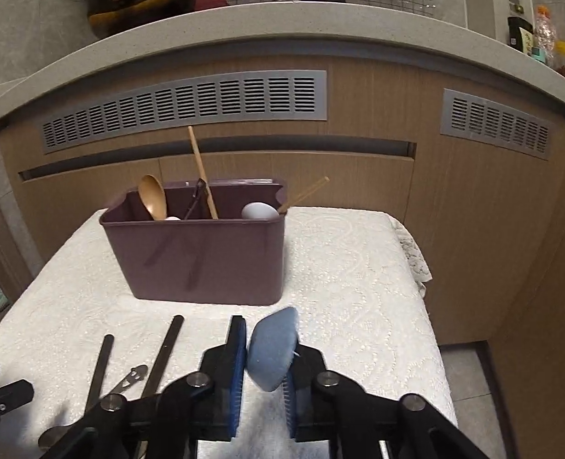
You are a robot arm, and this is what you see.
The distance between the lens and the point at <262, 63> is 14.8 in.
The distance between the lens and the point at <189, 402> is 2.4 in.
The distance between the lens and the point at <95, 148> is 17.8 in.
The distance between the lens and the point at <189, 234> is 9.6 in.
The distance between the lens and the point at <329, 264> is 13.8 in.
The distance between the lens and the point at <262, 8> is 12.2 in.
